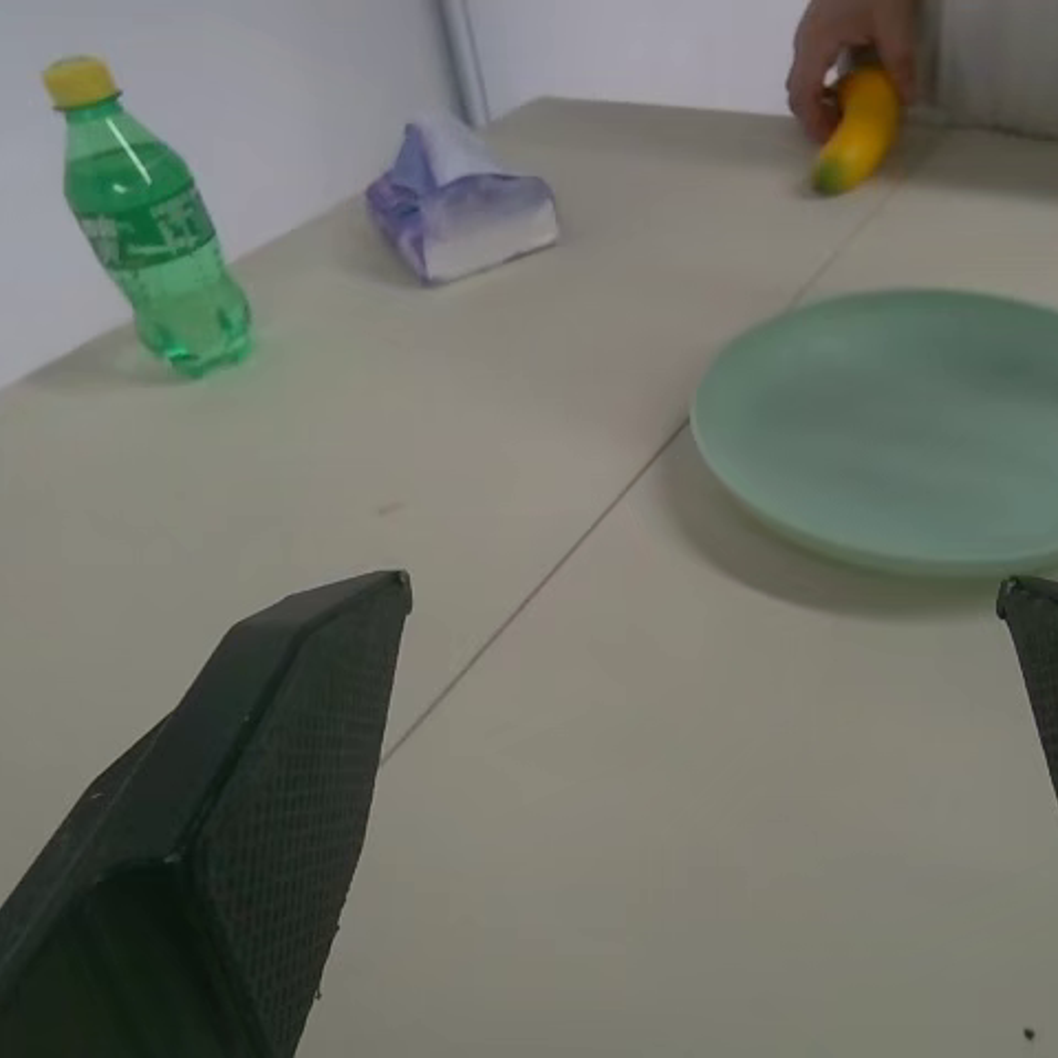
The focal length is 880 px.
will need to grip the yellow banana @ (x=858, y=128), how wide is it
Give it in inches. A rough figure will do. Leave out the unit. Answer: 2
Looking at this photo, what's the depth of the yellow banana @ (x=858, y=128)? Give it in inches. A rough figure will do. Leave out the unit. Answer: 24
